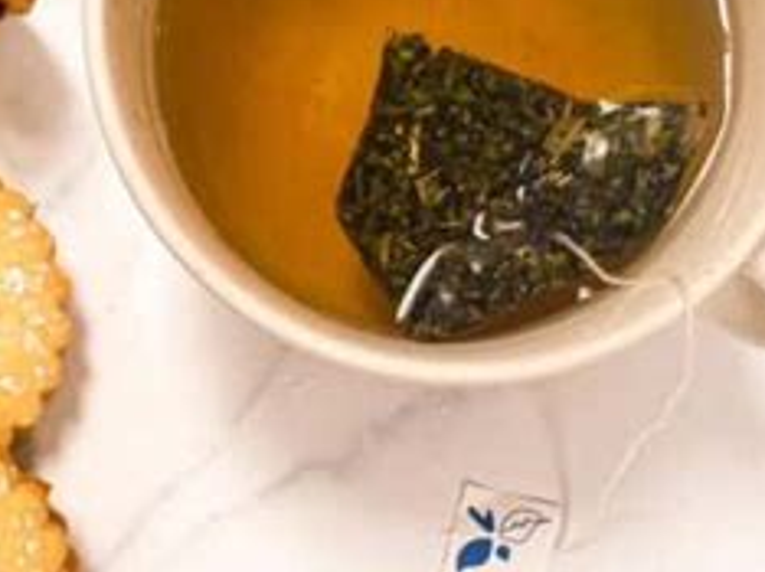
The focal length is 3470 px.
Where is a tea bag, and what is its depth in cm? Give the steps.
Position in the image: (501, 187)
Endpoints: (338, 207), (688, 168)
Size in pixels = √((688 − 338)² + (207 − 168)²) = 352 px
Real size ≈ 5.1 cm
Depth = focal length × real size ÷ size in pixels = 3470 × 5.1 ÷ 352 = 50.3 cm
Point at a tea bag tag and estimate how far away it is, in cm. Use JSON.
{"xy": [501, 540], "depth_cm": 56.9}
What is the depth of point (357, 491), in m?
0.57
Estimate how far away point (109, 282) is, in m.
0.57
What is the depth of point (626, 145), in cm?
49.7
